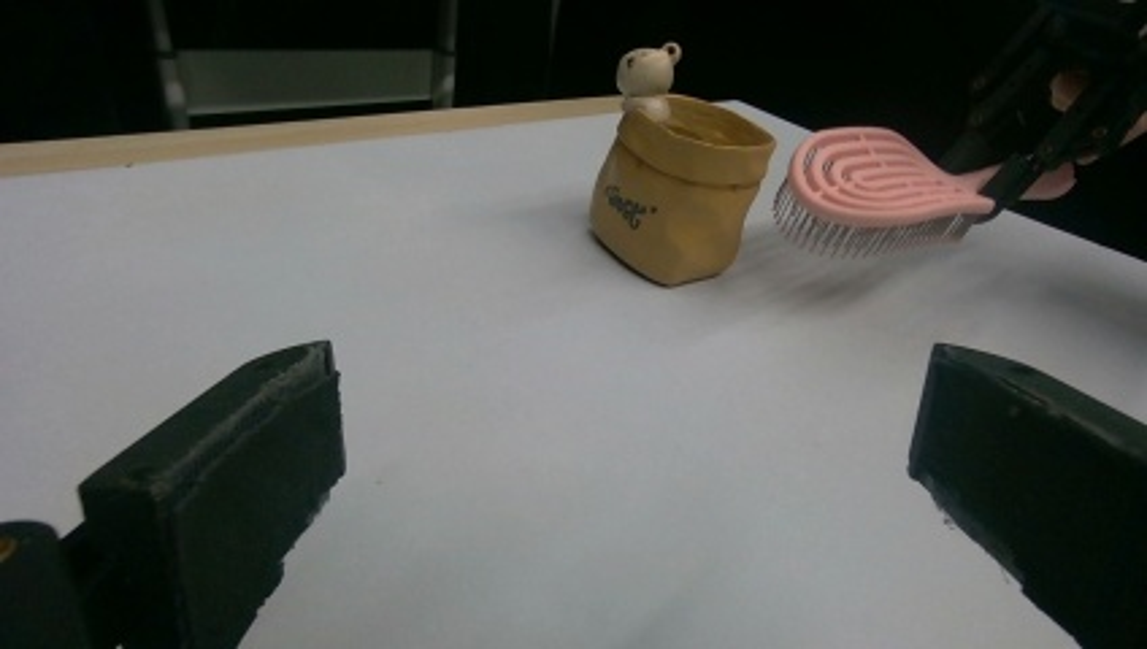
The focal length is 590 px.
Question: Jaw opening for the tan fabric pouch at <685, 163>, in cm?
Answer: Maybe 7.6 centimetres.

